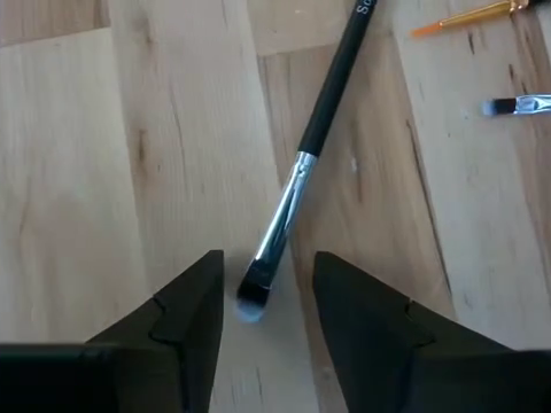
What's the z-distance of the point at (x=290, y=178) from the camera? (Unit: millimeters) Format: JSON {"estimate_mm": 107}
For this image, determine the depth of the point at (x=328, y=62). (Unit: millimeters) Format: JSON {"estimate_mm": 112}
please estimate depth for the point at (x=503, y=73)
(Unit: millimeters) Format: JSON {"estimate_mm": 115}
